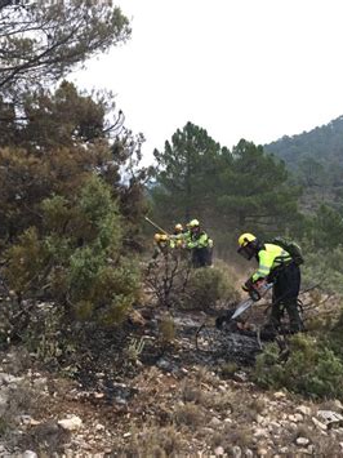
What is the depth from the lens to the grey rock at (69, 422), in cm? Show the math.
Edges: (58, 424), (82, 420)
Actual size across the view ~ 20.7 cm
Size in the image = sqrt((82 - 58)**2 + (424 - 420)**2) = 24 px
Focal length ~ 500 px
Distance from the camera = focal length * actual size / size in the image = 500 * 20.7 / 24 = 431.2 cm
